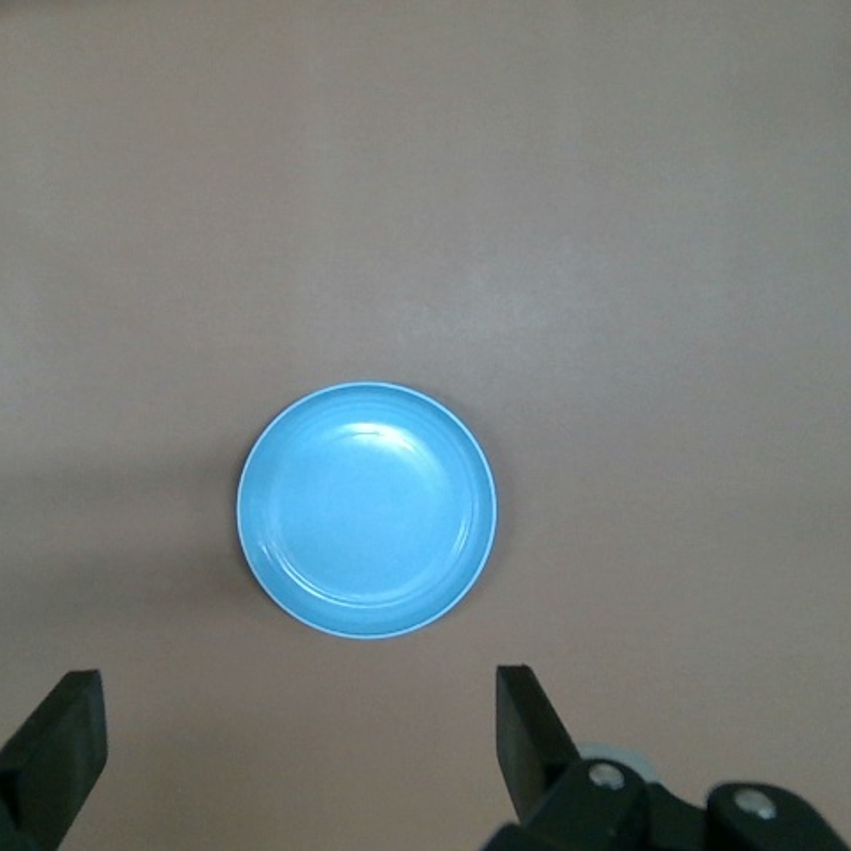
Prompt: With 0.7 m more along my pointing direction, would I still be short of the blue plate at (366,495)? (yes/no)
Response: no

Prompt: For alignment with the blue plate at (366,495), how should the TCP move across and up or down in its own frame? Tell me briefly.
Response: Move 0.029 m right and 0.036 m down.

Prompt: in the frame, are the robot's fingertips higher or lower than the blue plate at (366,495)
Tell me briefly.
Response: The robot's fingertips are lower in the frame.

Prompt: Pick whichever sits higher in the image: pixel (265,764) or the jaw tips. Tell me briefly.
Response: The jaw tips are higher in the image.

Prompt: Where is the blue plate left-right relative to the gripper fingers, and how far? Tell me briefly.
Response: Best guess: 0.029 m right.

